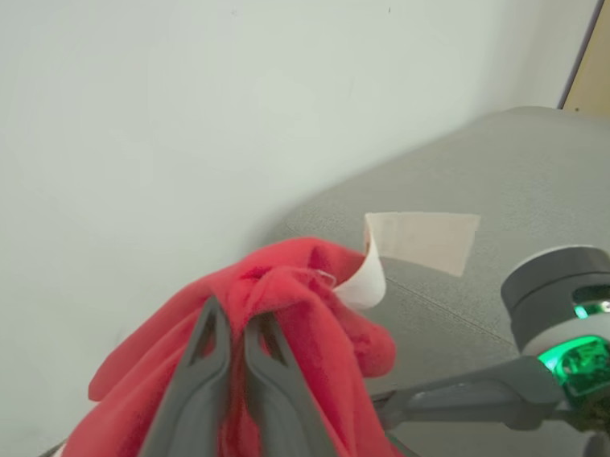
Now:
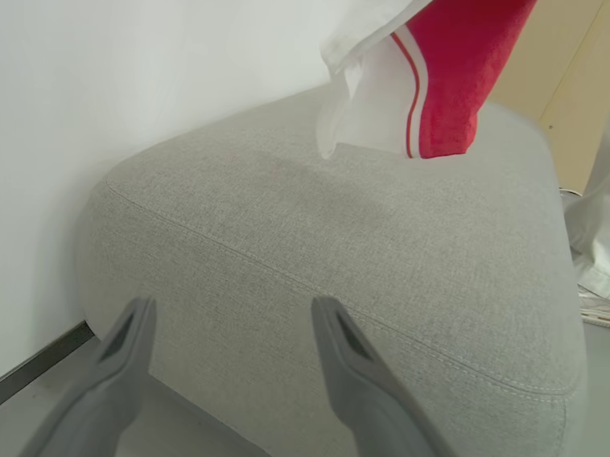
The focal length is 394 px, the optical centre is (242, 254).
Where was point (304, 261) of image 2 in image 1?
[439, 287]
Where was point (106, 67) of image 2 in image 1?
[288, 141]
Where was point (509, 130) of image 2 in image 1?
out of view
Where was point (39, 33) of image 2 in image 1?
[249, 126]
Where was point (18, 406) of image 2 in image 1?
hidden
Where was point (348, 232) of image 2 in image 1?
[477, 266]
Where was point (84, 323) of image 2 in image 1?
hidden
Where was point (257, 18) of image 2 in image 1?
[404, 83]
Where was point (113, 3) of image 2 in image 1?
[295, 98]
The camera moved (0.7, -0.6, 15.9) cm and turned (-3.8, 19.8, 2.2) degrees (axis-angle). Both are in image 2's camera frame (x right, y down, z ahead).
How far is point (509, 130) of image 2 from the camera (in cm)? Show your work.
Match in image 1: out of view, so can't triangulate
Depth by eye ≈ 71.5 cm
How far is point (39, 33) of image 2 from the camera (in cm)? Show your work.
Match in image 1: (249, 126)
Lens distortion: too large to triangulate
Depth by eye ≈ 37.2 cm
